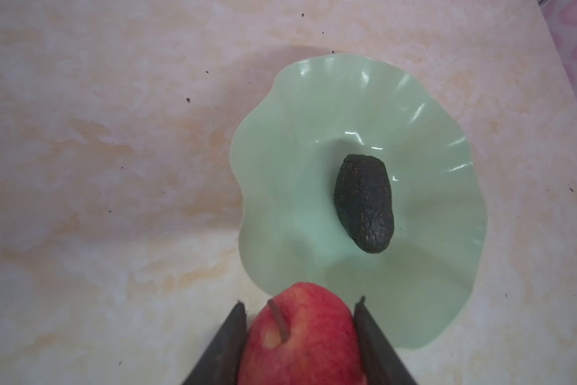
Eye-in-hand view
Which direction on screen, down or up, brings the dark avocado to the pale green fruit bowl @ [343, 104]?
Up
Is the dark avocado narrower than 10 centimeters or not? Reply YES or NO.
YES
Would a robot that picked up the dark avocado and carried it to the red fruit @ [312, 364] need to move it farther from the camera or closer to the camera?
Closer
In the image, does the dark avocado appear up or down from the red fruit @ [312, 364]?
Up
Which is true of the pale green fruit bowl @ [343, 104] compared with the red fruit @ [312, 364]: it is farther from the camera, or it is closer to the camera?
Farther
